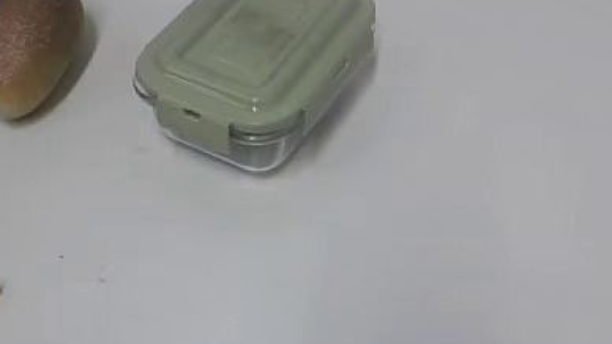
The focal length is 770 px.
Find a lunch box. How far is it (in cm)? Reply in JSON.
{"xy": [256, 57], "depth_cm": 43.1}
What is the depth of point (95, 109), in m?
0.488
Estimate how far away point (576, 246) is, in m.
0.429
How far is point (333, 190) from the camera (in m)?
0.452
